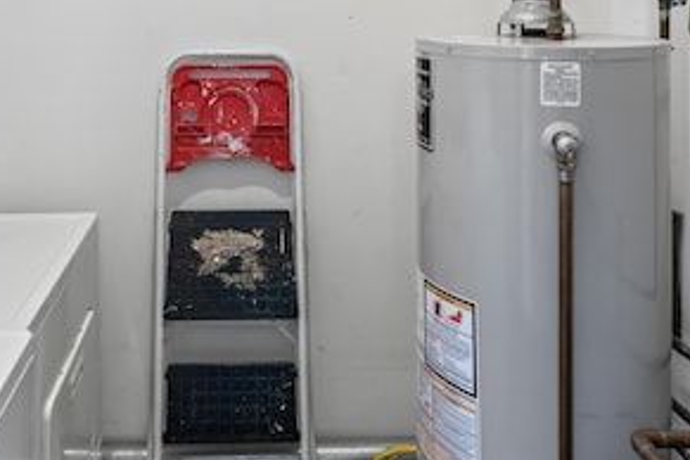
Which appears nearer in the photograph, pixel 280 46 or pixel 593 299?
pixel 593 299

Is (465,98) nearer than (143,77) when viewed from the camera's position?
Yes

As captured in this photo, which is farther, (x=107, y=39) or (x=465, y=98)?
(x=107, y=39)

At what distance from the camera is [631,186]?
1.58 m

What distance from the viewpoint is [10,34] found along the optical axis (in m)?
2.38

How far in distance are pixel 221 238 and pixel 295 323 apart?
338 mm

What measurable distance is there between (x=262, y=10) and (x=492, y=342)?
1.29m

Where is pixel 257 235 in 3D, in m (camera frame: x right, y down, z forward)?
(-0.26, 0.02, 2.48)

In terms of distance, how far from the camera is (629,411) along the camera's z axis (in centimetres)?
165

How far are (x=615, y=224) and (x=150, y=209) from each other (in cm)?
140

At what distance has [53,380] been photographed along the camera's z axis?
70.2 inches

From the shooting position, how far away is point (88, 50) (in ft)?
7.92

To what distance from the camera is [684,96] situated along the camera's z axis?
223 centimetres

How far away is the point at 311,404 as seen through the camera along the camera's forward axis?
8.42 feet

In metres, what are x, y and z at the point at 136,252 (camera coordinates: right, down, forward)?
(-0.63, 0.07, 2.53)

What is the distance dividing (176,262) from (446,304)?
962 millimetres

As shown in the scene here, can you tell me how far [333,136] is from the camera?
2543 mm

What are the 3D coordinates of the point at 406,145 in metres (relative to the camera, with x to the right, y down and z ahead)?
(0.18, -0.25, 2.57)

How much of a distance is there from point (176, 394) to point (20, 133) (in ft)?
2.91

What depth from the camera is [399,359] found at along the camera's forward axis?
105 inches

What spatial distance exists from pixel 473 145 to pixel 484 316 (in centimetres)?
31
